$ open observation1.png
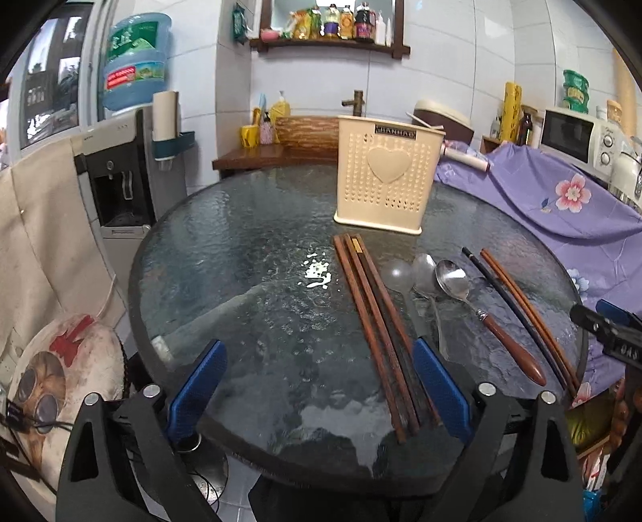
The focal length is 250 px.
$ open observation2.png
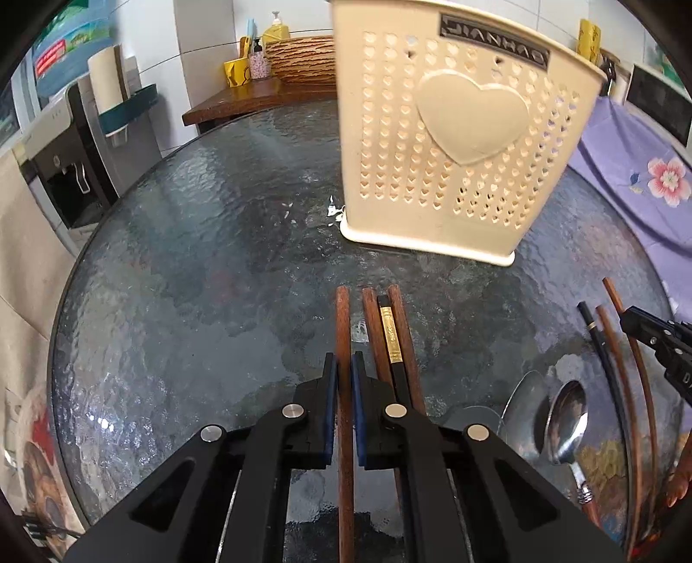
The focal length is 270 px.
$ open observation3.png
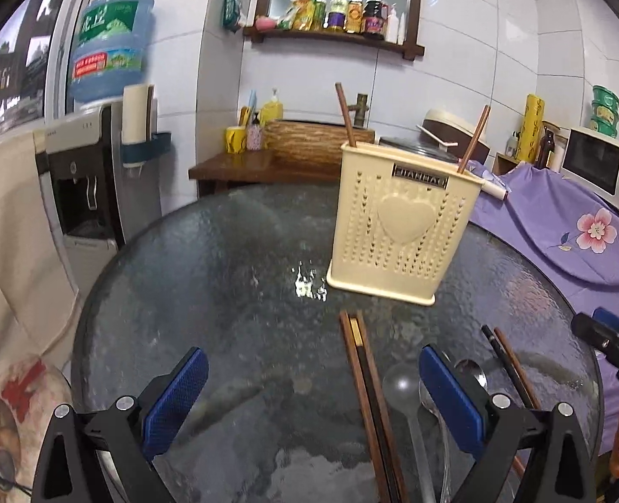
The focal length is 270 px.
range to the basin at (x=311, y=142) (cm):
73.6
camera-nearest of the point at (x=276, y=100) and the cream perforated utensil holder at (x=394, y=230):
cream perforated utensil holder at (x=394, y=230)
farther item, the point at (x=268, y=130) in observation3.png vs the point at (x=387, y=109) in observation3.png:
point at (x=387, y=109) in observation3.png
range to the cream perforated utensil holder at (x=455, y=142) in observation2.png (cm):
11.0
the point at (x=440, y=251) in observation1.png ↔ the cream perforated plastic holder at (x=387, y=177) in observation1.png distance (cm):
12.5
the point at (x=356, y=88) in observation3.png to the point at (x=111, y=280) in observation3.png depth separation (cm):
72.7
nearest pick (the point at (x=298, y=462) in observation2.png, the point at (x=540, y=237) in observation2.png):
point at (x=298, y=462) in observation2.png
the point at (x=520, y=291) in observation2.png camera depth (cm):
16.1
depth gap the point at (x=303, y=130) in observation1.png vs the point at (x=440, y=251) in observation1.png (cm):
44.6
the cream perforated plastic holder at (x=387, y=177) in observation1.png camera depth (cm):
30.6
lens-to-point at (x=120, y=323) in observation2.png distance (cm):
14.4
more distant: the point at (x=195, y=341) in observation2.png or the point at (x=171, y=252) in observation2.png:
point at (x=171, y=252) in observation2.png
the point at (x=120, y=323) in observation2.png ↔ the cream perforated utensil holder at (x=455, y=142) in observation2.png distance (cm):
24.6
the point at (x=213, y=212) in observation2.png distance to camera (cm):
21.1
